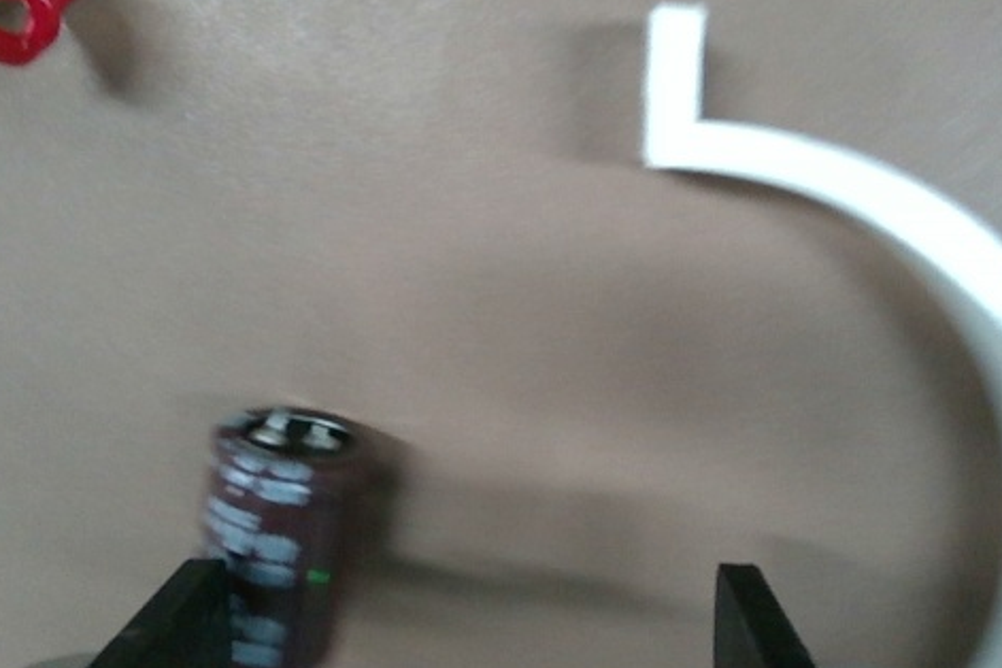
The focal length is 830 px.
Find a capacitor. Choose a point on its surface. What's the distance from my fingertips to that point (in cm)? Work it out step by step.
Where the fingertips would meet: at (472, 608), depth ≈ 16.4 cm
Capacitor: at (284, 545), depth ≈ 14.3 cm
Forward = object depth − fingertip depth = 14.3 − 16.4 = -2.1 cm
Right of the fingertips ≈ -3.1 cm
Down from the fingertips ≈ -1.9 cm
Straight-line distance = √(forward² + right² + down²) = √((-2.1)² + (-3.1)² + (-1.9)²) = 4.2 cm
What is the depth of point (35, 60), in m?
0.148
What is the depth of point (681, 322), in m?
0.163
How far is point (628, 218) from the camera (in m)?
0.161
